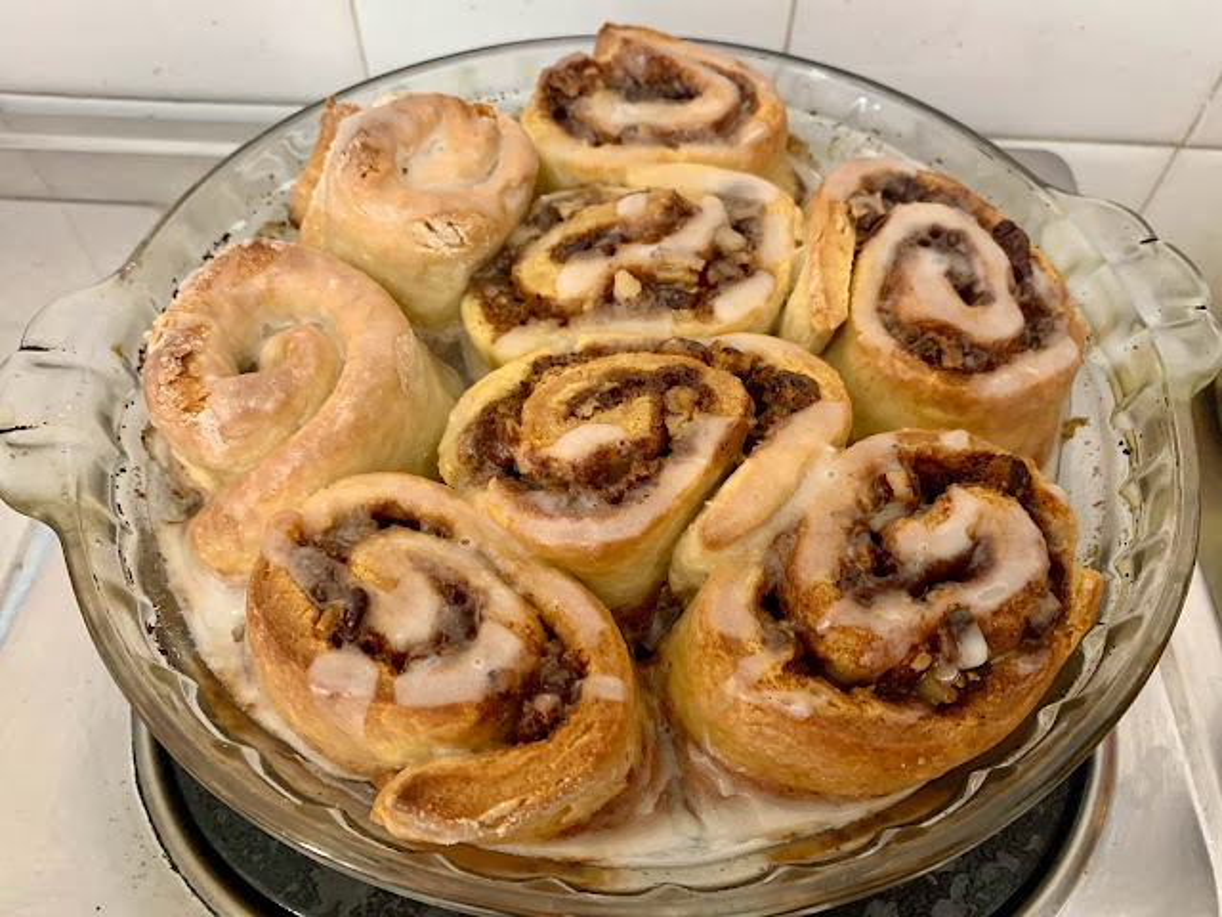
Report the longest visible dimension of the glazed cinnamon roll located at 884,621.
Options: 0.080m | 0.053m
0.080m
